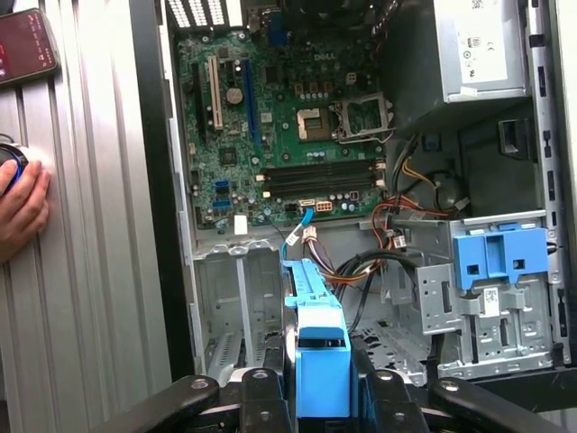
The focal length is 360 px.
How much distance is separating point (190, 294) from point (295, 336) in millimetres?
165

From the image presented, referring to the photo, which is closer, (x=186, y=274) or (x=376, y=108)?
(x=186, y=274)

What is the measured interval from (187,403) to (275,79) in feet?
1.370

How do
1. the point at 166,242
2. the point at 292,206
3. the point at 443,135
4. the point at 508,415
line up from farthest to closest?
the point at 443,135, the point at 292,206, the point at 166,242, the point at 508,415

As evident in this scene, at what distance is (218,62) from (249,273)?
268 mm

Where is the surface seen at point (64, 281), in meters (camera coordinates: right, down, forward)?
(-0.284, 0.077, 0.448)

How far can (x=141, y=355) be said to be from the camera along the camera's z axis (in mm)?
456

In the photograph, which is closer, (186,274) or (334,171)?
(186,274)

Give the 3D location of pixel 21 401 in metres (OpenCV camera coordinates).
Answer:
(-0.333, 0.225, 0.440)

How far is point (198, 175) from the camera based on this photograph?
44.0 centimetres

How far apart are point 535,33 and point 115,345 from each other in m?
0.564

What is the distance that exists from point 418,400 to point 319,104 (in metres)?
0.397

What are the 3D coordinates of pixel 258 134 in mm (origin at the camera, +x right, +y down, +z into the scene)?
(-38, -108, 446)

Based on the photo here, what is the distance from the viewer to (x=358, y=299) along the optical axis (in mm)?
469

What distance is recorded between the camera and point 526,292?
12.60 inches

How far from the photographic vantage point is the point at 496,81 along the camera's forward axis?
12.57 inches

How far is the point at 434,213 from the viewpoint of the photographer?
1.379 ft

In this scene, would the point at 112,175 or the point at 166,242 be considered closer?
the point at 166,242

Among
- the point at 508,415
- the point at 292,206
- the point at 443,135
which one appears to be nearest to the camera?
the point at 508,415

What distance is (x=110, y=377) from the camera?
1.484ft

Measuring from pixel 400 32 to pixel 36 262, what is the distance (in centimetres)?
51.6

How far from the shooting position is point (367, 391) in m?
0.109

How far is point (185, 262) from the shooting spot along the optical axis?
29.2 centimetres
